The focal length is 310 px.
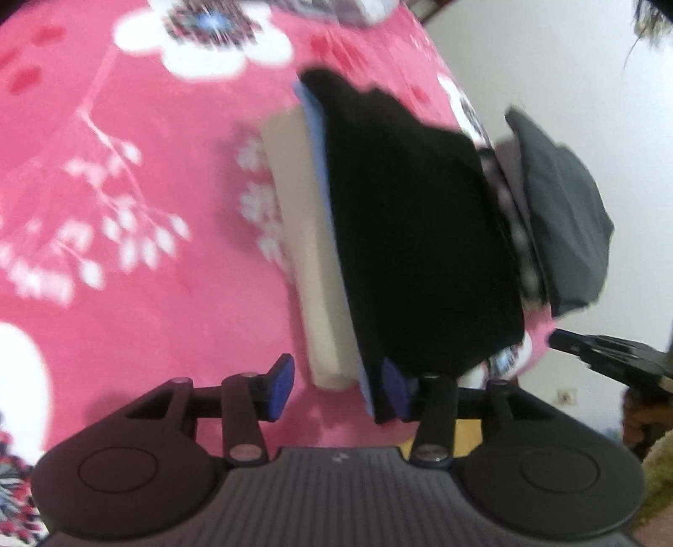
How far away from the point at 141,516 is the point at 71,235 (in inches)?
8.87

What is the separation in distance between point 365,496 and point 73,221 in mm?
256

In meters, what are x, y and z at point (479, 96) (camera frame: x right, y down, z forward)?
(0.745, -0.995, 1.298)

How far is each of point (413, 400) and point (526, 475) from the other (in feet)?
0.168

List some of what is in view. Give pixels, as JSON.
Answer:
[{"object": "dark grey garment", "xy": [563, 219]}, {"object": "pink floral bedspread", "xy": [147, 176]}, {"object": "light blue garment", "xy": [319, 139]}, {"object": "folded black garment", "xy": [416, 235]}]

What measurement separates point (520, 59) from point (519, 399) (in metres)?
1.749

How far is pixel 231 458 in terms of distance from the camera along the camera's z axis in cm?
5.7

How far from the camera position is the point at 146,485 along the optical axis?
1.71 inches

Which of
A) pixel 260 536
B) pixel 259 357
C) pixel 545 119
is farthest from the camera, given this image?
pixel 545 119

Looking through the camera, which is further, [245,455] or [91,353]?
[91,353]

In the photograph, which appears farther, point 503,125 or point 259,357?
point 503,125

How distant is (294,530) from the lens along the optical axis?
39 millimetres

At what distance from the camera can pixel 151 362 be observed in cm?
18.0

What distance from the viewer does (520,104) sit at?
3.670 feet

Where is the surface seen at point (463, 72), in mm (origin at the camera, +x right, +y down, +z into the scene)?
(705, -1199, 1345)

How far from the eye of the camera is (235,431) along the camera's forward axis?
0.220 feet

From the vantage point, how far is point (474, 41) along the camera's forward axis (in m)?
1.236

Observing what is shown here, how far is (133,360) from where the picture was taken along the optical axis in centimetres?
17.3
